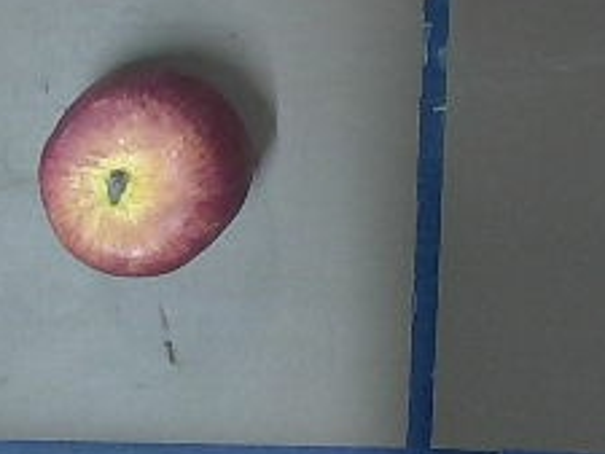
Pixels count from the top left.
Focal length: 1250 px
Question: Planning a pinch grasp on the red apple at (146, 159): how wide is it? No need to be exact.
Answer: 8 centimetres

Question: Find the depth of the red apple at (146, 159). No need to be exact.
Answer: 43 centimetres

